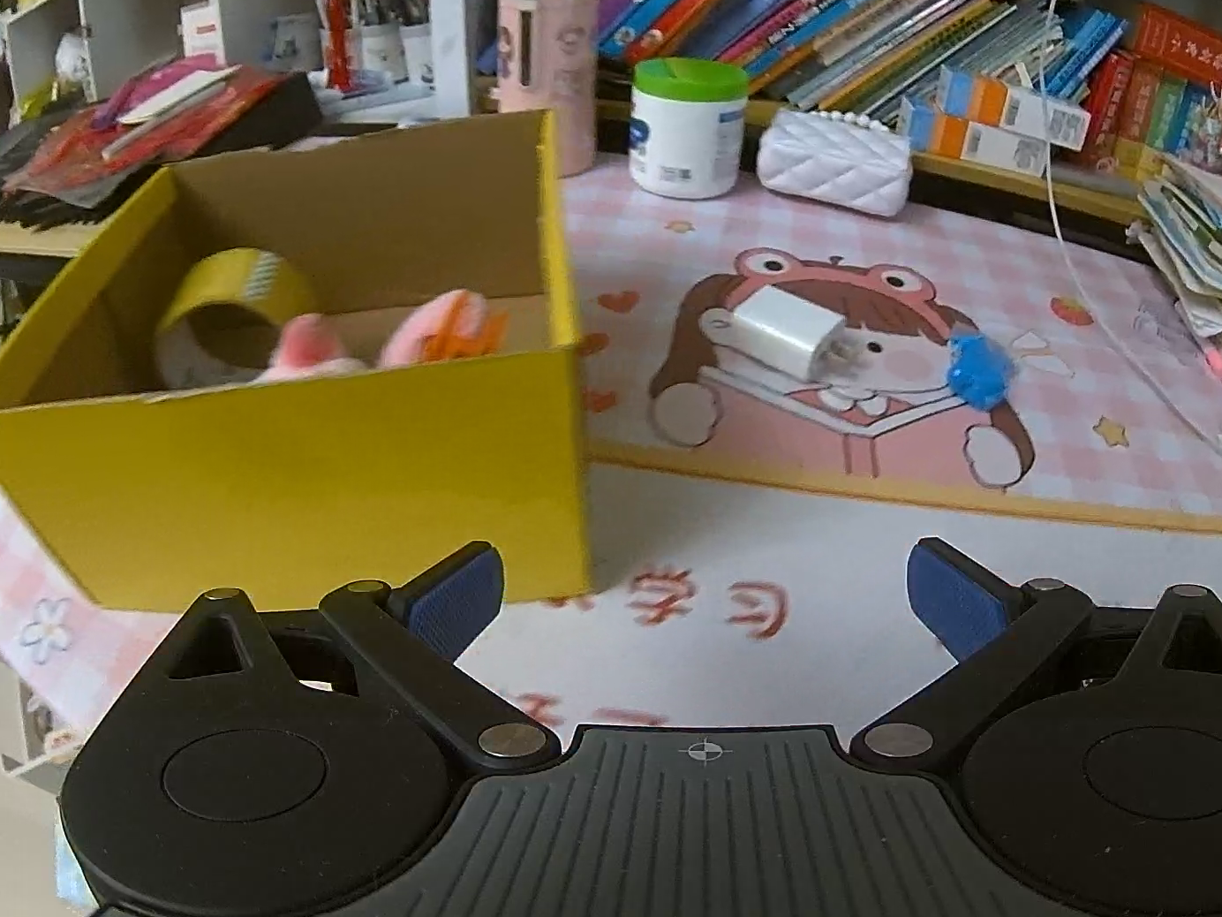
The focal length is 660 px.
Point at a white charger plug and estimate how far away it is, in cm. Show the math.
Location: (786, 331)
Edge pixels: (732, 308), (827, 351)
Span in the image = √((827 - 732)² + (351 - 308)²) = 104 px
Actual span ≈ 5.6 cm
Distance = focal length · actual span / span in the image = 660 · 5.6 / 104 = 35.5 cm
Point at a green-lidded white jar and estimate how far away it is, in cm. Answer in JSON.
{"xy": [689, 128], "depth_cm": 47.2}
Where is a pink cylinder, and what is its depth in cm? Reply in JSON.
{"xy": [547, 62], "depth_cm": 46.4}
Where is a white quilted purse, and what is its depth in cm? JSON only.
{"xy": [834, 172], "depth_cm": 49.8}
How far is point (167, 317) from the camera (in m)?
0.233
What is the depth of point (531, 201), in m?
0.348
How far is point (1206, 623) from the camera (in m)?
0.073
